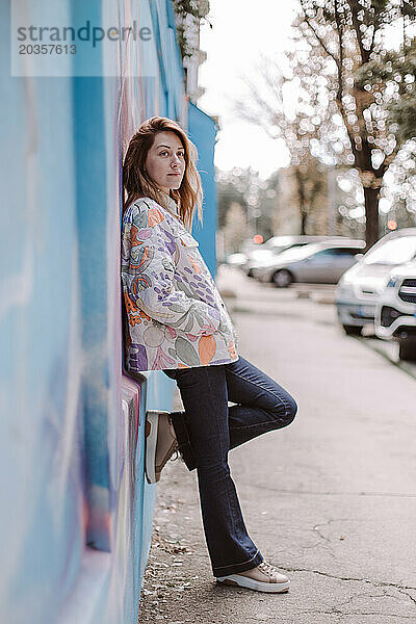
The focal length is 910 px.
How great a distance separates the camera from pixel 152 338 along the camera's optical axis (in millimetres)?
3119

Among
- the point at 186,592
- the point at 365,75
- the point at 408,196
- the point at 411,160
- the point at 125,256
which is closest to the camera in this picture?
the point at 125,256

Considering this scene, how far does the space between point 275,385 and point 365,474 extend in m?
2.21

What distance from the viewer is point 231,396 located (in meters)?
3.61

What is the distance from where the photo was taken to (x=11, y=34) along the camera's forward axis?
1.65 m

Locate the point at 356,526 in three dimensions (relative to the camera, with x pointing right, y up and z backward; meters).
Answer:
(0.76, -1.09, -4.63)

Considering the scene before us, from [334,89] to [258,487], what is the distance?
16.6 m

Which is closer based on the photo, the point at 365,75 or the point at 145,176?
the point at 145,176

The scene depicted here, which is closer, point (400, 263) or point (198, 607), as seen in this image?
point (198, 607)

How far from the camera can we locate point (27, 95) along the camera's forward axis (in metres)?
1.77

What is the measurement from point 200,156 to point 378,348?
5700 mm

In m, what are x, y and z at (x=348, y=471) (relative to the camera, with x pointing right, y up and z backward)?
(0.89, -1.01, -5.75)

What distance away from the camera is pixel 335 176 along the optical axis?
134ft

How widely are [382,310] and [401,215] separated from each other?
4207 cm

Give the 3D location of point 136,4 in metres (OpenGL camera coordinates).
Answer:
(-0.25, 1.08, -3.20)

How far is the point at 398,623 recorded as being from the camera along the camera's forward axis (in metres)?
3.40

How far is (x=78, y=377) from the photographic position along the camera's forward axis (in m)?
2.17

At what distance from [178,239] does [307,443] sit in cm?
367

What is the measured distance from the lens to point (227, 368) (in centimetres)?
353

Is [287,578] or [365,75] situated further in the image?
[365,75]

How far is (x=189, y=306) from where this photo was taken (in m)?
3.08

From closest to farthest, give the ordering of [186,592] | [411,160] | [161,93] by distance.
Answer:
1. [186,592]
2. [161,93]
3. [411,160]

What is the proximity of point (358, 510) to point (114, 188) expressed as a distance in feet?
9.95
